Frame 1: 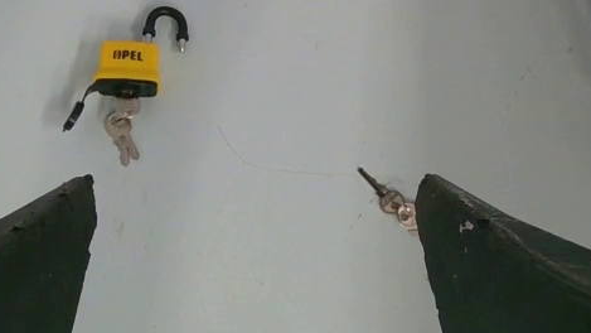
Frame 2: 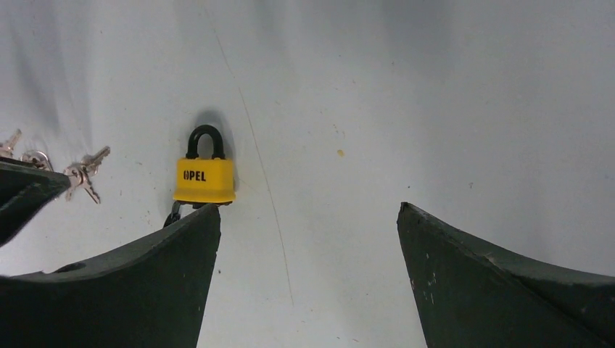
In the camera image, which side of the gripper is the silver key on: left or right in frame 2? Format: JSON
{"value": "left"}
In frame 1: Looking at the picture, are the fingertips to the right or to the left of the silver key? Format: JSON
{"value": "right"}
